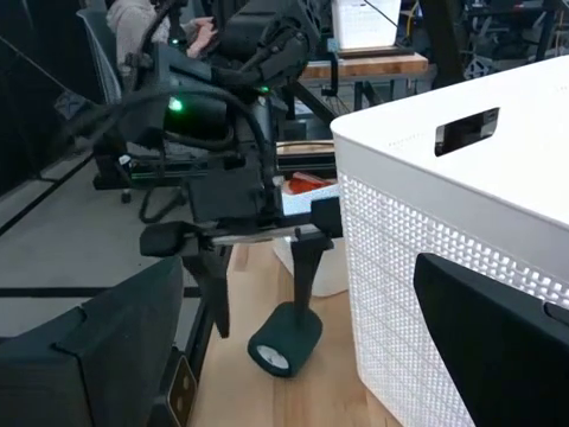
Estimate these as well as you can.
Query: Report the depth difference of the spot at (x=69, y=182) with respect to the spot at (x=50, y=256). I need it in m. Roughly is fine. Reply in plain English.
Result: Roughly 0.8m farther from the camera.
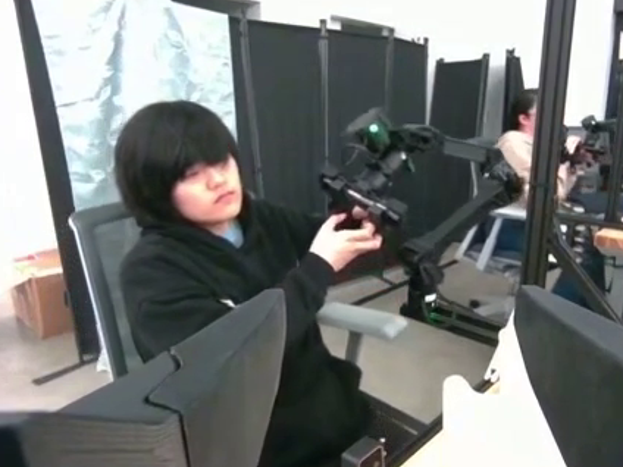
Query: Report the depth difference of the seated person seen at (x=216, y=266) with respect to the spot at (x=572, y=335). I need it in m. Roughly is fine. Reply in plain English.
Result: Roughly 0.7m farther from the camera.
